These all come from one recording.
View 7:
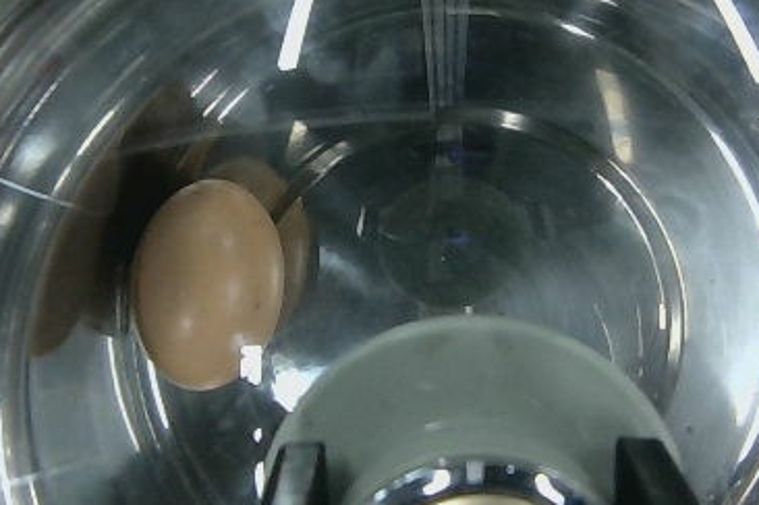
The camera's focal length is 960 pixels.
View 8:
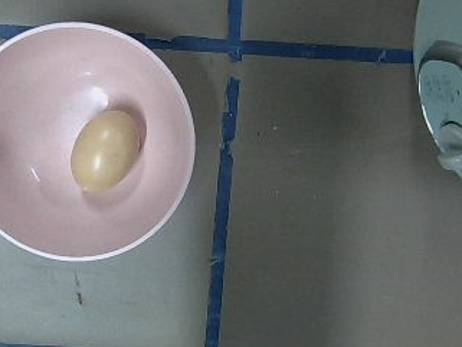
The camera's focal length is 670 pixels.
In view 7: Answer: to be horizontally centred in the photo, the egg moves right.
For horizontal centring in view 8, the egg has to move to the right.
